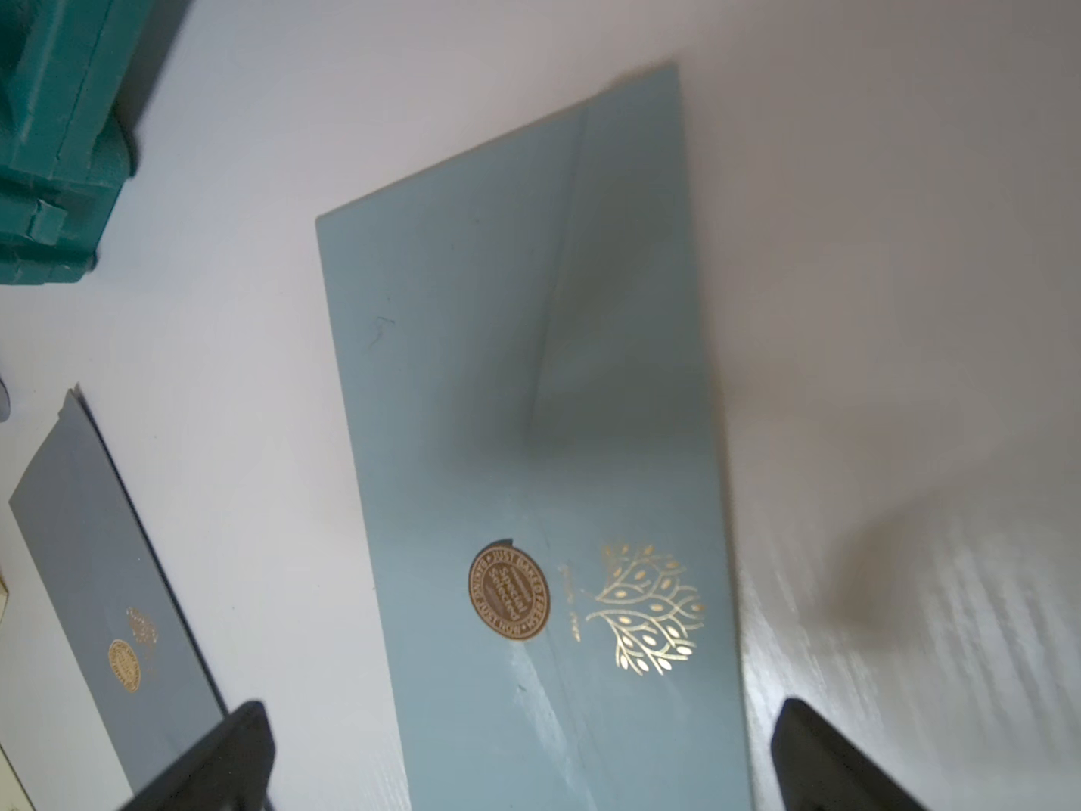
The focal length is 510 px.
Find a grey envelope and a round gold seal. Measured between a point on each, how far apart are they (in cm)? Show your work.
Grey envelope: at (158, 701), depth ~ 24.4 cm
Round gold seal: at (506, 578), depth ~ 14.7 cm
Difference in the image plane ~ 18.7 cm
Depth difference = 24.4 - 14.7 = 9.7 cm
Straight-line distance = sqrt(difference in the image plane**2 + depth difference**2) = sqrt(18.7**2 + 9.7**2) = 21.1 cm
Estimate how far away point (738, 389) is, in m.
0.114
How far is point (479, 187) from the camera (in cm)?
13.4
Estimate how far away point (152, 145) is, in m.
0.191
